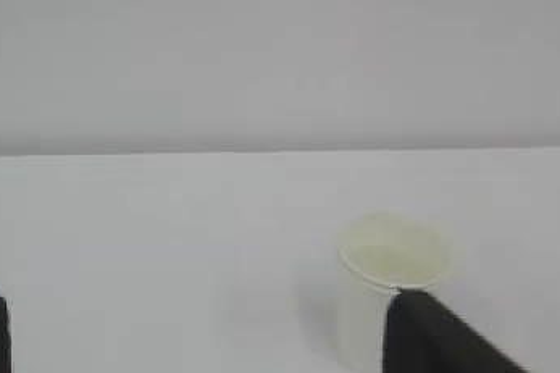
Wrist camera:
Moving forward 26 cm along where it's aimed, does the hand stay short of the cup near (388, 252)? yep
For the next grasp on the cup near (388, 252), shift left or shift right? right
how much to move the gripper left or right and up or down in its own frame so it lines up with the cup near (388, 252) right: 12.8 cm and down: 17.8 cm
